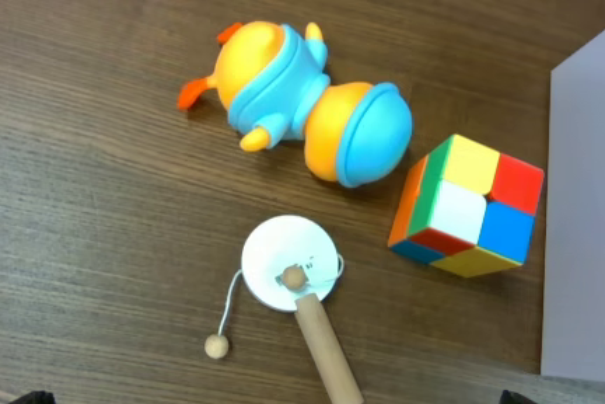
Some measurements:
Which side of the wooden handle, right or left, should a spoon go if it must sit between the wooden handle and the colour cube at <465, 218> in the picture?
Right.

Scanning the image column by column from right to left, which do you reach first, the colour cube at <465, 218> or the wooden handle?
The colour cube.

